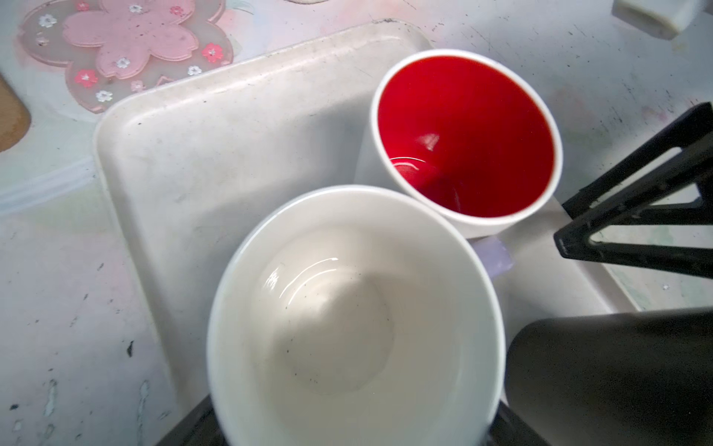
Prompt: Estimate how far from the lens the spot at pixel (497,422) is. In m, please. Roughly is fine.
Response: 0.07 m

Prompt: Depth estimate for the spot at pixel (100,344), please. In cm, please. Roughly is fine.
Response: 14 cm

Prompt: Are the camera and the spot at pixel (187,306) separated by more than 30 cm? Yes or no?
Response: no

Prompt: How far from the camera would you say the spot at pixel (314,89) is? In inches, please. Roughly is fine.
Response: 8 in

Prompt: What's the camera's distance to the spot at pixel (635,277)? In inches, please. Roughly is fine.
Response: 7 in

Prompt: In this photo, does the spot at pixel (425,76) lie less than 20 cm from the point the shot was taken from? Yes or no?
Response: yes

